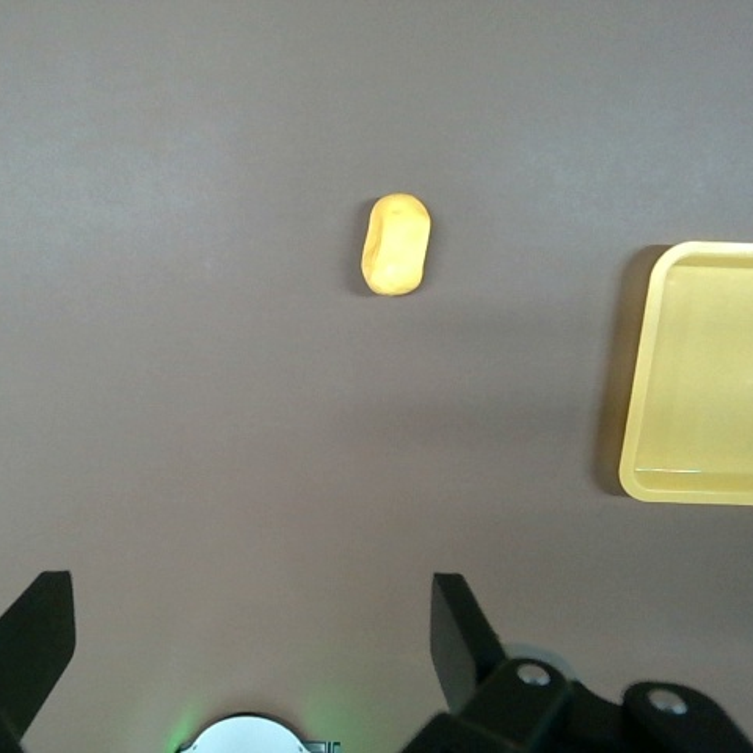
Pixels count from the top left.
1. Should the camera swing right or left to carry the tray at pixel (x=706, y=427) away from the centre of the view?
left
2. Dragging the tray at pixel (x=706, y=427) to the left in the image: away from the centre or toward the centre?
toward the centre
